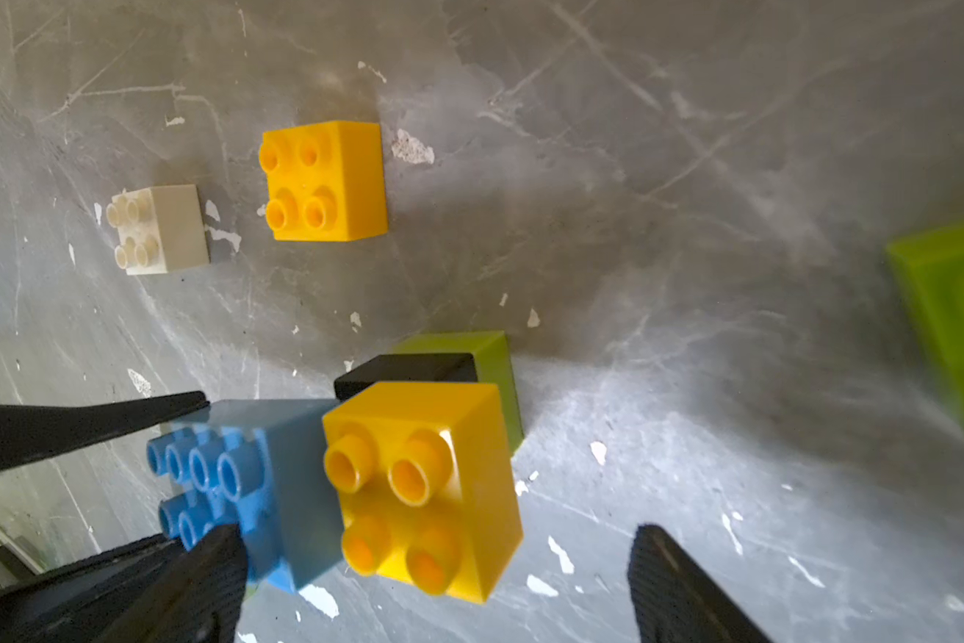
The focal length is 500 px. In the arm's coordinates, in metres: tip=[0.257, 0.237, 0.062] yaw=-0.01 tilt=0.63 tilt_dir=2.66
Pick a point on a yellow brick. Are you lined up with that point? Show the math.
Yellow brick: at (418, 470)
Going straight down, the gripper lands at: (431, 551)
Error right in the picture: about -0.001 m
Error up in the picture: about 0.017 m
Picture right, in the arm's axes = (cos(yaw), sin(yaw)) = (cos(-0.01), sin(-0.01)) = (1.000, -0.010)
Picture up, in the arm's axes = (-sin(yaw), cos(yaw)) = (0.010, 1.000)
Move = error right * picture right + error up * picture up = -0.001 * (1.000, -0.010) + 0.017 * (0.010, 1.000) = (-0.001, 0.017) m
New position = tip + move = (0.257, 0.237) + (-0.001, 0.017) = (0.256, 0.254) m
Distance to move = sqrt((-0.001)^2 + 0.017^2) = 0.017 m
Lined up (within 0.02 m)? 0.017 < 0.02, so yes
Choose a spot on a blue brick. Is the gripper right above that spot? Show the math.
Blue brick: at (246, 461)
Going straight down, the gripper lands at: (431, 551)
Error right in the picture: about -0.035 m
Error up in the picture: about 0.014 m
Picture right, in the arm's axes = (cos(yaw), sin(yaw)) = (cos(-0.01), sin(-0.01)) = (1.000, -0.010)
Picture up, in the arm's axes = (-sin(yaw), cos(yaw)) = (0.010, 1.000)
Move = error right * picture right + error up * picture up = -0.035 * (1.000, -0.010) + 0.014 * (0.010, 1.000) = (-0.035, 0.014) m
New position = tip + move = (0.257, 0.237) + (-0.035, 0.014) = (0.222, 0.251) m
Distance to move = sqrt((-0.035)^2 + 0.014^2) = 0.038 m
Lined up (within 0.02 m)? 0.038 >= 0.02, so no
